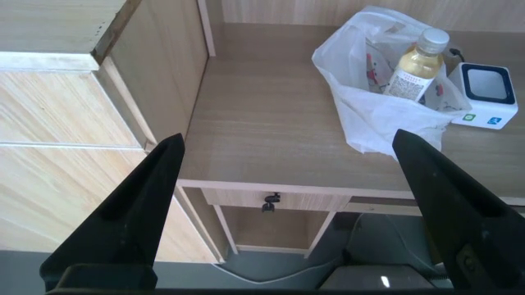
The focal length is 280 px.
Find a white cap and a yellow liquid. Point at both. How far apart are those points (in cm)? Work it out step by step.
White cap: pixel (435, 38), depth ≈ 38.5 cm
Yellow liquid: pixel (420, 65), depth ≈ 40.8 cm
Offset across the image ≈ 3.2 cm
Depth offset = 40.8 - 38.5 = 2.3 cm
Total distance = √(offset across the image² + depth offset²) = √(3.2² + 2.3²) = 3.9 cm
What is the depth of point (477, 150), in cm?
48.6
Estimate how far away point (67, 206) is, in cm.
55.8
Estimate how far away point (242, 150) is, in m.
0.485
